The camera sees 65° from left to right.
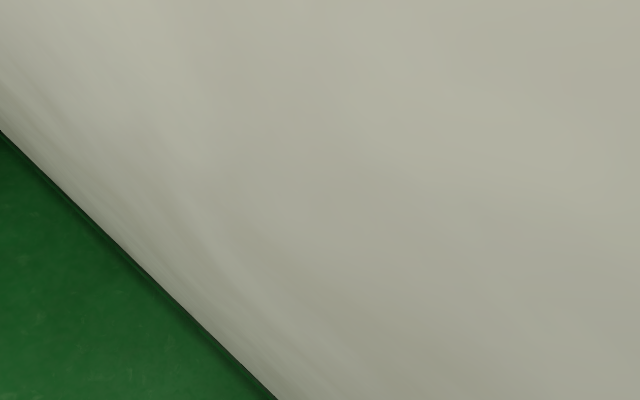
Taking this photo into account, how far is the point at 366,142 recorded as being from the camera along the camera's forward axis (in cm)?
28.2

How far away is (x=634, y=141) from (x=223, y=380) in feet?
6.150

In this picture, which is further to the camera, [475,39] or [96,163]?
[96,163]

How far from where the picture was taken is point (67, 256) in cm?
201.4

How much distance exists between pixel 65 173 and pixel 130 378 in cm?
80.5

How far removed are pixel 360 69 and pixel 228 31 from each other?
0.104 metres

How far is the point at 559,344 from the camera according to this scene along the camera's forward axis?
0.939 ft

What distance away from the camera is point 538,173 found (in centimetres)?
20.9

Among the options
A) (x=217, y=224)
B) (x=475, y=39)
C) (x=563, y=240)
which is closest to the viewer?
(x=475, y=39)

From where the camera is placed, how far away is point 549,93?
0.180 m

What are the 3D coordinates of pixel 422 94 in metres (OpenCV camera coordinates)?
(0.046, -0.048, 0.225)

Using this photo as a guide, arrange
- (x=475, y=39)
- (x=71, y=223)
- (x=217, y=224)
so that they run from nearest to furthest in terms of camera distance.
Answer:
(x=475, y=39)
(x=217, y=224)
(x=71, y=223)

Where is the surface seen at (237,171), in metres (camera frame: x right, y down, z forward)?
(-0.076, -0.026, 0.459)

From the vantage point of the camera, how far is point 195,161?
1.728 ft

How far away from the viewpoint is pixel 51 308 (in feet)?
6.283

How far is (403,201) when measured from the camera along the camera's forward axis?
0.297 metres

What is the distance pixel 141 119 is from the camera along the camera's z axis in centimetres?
55.9

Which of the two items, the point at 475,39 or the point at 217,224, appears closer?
the point at 475,39

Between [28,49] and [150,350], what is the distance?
55.89 inches

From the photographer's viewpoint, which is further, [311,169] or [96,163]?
[96,163]

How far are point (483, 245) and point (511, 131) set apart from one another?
0.283 feet

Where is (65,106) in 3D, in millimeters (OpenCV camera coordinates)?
(-412, -151, 807)

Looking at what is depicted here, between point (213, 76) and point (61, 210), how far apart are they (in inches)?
79.56
